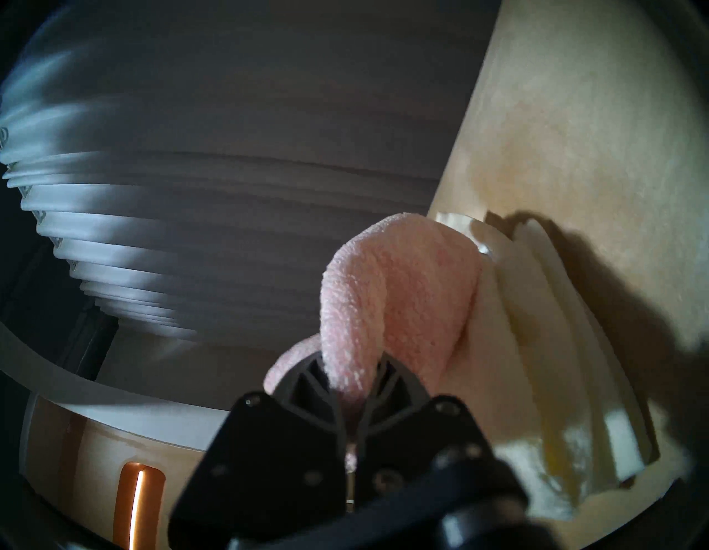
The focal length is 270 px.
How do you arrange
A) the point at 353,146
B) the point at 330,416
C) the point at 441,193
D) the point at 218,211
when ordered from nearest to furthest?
1. the point at 330,416
2. the point at 441,193
3. the point at 353,146
4. the point at 218,211

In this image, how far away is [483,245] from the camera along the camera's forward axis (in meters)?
0.195

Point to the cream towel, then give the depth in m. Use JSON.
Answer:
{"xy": [537, 345], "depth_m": 0.137}

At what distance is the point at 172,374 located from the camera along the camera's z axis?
2.133 metres

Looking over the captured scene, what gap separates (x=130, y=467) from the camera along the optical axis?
1530 millimetres

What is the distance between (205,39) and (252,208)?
614 millimetres

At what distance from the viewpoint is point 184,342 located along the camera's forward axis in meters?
2.260

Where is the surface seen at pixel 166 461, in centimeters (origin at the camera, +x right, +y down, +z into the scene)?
(-134.0, 137.8, 164.8)

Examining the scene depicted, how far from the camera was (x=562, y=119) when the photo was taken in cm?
14.9

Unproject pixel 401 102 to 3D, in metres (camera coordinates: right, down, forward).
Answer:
(0.154, -0.513, 0.768)

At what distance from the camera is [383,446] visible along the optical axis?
0.201 ft

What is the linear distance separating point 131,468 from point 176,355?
979 mm

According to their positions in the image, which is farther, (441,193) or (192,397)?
(192,397)

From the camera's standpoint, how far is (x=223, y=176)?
0.982m

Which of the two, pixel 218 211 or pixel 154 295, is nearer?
pixel 218 211

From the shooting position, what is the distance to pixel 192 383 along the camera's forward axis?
2106 millimetres

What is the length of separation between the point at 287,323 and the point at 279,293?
0.351 metres

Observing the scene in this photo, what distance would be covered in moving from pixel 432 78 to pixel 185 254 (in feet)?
4.433
